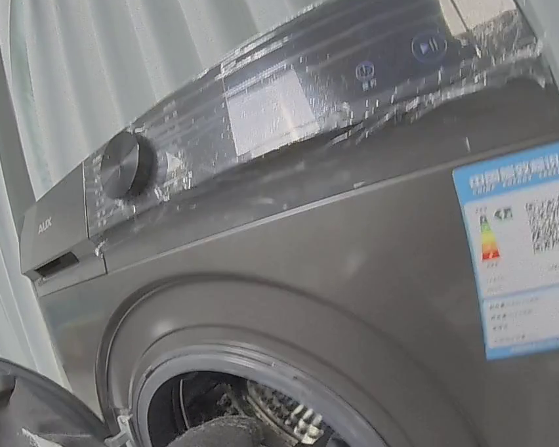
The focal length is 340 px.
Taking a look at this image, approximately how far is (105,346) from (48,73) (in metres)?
1.24

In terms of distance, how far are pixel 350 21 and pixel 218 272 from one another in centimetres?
19.2

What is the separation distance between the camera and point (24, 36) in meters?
1.14

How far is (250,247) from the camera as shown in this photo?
9.35 inches

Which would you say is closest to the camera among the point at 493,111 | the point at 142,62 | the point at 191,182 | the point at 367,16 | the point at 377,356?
the point at 493,111

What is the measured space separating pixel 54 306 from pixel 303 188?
0.38 m

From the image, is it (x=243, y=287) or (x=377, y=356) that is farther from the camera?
(x=243, y=287)

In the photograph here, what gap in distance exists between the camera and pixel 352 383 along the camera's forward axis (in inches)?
8.94

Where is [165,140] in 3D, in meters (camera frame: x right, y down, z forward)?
(-0.089, -0.068, 0.260)

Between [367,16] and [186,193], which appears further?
[186,193]

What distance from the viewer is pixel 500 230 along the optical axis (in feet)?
0.56

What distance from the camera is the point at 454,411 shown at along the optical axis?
0.626 feet

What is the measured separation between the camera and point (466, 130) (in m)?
0.17

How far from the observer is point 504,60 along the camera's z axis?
0.15 meters

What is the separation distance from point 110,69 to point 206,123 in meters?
0.99

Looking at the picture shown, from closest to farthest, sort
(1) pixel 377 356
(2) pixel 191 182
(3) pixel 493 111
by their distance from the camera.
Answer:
(3) pixel 493 111, (1) pixel 377 356, (2) pixel 191 182

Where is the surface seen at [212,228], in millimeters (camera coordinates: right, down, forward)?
(-49, 3, 249)

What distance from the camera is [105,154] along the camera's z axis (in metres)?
0.28

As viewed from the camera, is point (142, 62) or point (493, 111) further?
point (142, 62)

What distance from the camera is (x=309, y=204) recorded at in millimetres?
215

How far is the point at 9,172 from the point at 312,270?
153.7cm

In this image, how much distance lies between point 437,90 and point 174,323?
272mm

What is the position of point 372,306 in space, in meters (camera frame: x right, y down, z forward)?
(0.059, 0.050, 0.207)
